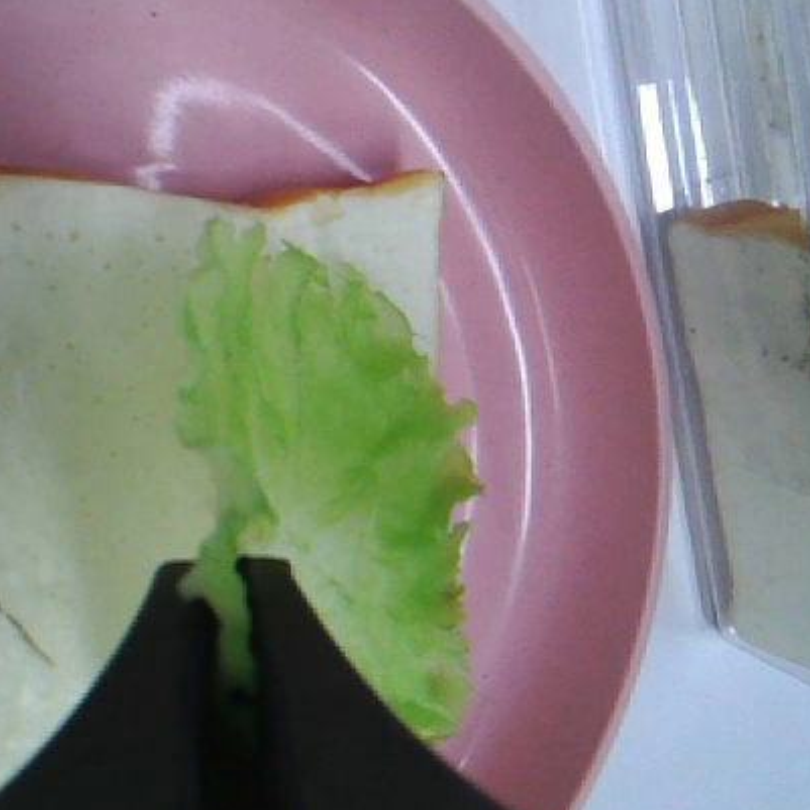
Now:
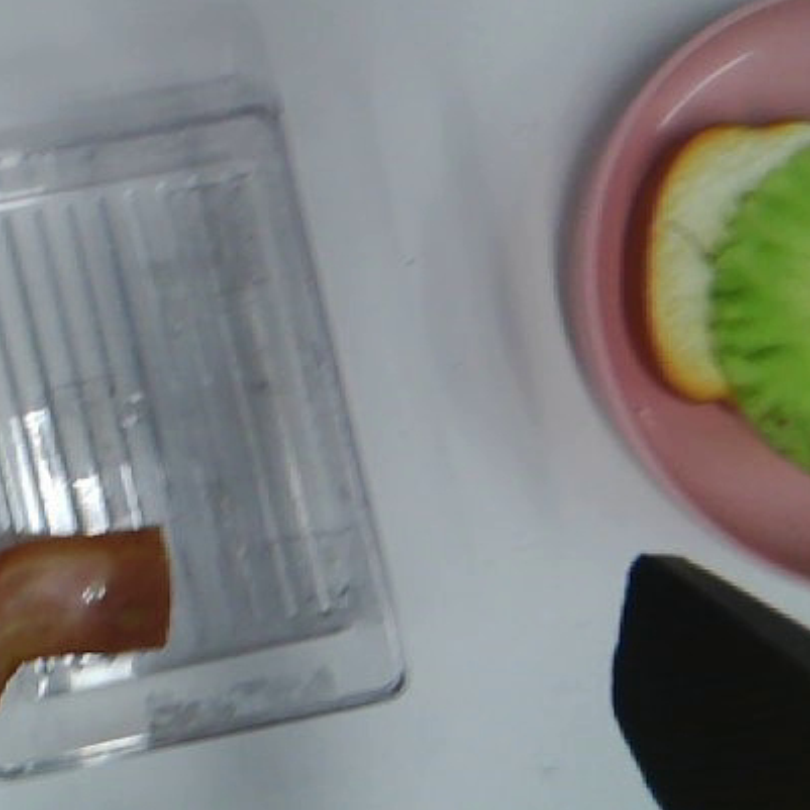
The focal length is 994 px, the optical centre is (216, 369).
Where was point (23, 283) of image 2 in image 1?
out of view
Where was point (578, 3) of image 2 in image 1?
out of view
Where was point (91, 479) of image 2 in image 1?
out of view
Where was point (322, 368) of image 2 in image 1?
out of view
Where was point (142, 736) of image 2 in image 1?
out of view
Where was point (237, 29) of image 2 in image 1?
out of view
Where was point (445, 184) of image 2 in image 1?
out of view
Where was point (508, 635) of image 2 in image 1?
out of view
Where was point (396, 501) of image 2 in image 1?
out of view
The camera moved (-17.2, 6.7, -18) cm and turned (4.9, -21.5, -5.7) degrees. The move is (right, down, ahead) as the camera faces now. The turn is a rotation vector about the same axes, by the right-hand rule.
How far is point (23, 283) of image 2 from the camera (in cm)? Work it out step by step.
In image 1: out of view, so can't triangulate
Estimated depth ≈ 34.6 cm
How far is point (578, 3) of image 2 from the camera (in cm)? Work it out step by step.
In image 1: out of view, so can't triangulate
Estimated depth ≈ 35.6 cm
